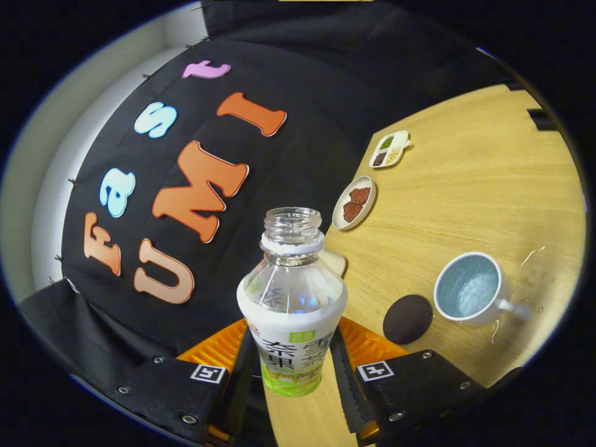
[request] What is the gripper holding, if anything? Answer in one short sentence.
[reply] The gripper is holding a clear plastic bottle with a white and green label.
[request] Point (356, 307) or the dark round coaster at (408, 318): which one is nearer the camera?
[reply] The dark round coaster at (408, 318) is closer.
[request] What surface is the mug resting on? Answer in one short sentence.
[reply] It is on a light wooden tabletop.
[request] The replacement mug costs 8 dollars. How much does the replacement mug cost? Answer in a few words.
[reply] 8 dollars
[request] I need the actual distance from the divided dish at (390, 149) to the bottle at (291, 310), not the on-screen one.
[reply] Just about 66.9 centimetres.
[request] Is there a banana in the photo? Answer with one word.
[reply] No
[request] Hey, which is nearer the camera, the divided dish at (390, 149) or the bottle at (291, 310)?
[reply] The bottle is closest.
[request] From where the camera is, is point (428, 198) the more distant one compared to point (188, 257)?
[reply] no
